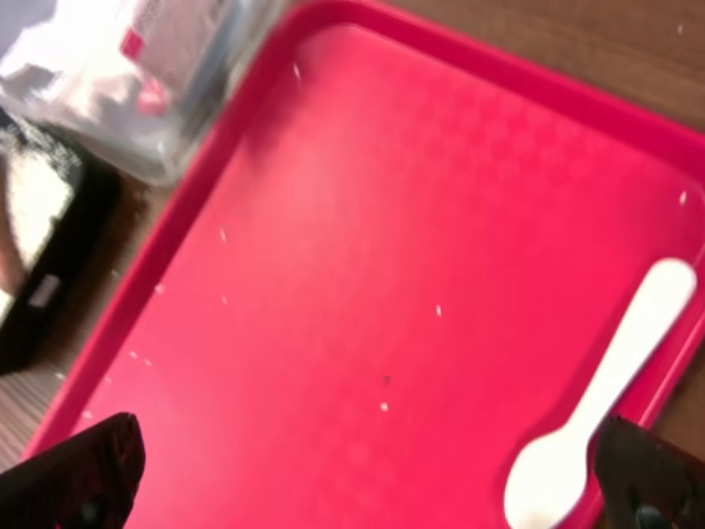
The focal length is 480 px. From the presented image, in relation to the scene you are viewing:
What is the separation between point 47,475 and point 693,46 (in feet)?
1.105

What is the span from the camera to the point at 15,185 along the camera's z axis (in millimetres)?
364

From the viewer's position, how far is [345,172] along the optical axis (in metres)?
0.299

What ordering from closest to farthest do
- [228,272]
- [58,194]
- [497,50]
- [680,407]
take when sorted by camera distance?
[680,407] → [497,50] → [228,272] → [58,194]

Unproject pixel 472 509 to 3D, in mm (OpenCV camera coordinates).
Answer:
(65, 132, 253)

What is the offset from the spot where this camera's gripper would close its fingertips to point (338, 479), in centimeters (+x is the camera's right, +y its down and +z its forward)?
(-1.1, 8.9, 17.9)

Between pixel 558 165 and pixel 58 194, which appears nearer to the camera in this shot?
pixel 558 165

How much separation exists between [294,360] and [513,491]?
0.462 ft

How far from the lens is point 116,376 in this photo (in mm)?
322

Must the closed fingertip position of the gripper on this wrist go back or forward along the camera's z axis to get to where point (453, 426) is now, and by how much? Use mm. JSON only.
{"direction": "forward", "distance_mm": 167}

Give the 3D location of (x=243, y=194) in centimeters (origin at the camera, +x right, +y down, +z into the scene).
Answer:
(-7.1, -4.6, 31.5)

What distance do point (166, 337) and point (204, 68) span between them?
0.578 feet

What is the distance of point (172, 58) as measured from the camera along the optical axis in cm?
28.0

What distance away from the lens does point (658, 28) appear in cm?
26.3

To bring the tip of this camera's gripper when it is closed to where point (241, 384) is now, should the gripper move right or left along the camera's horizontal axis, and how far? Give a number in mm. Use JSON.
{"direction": "left", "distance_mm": 71}

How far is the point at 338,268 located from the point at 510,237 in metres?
0.102

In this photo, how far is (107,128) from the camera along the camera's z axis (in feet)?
1.060

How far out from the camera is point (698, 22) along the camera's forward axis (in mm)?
258

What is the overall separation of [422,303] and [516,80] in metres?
0.141

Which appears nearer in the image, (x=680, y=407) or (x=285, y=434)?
(x=680, y=407)

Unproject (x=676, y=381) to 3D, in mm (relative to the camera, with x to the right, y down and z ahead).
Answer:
(158, 57, 226)

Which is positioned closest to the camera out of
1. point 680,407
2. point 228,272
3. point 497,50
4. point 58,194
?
point 680,407

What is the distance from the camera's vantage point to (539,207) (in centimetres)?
26.6

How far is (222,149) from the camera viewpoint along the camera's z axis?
0.316 meters

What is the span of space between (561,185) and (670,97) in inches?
3.02

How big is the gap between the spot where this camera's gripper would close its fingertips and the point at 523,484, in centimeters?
18.6

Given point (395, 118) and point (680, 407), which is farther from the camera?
point (395, 118)
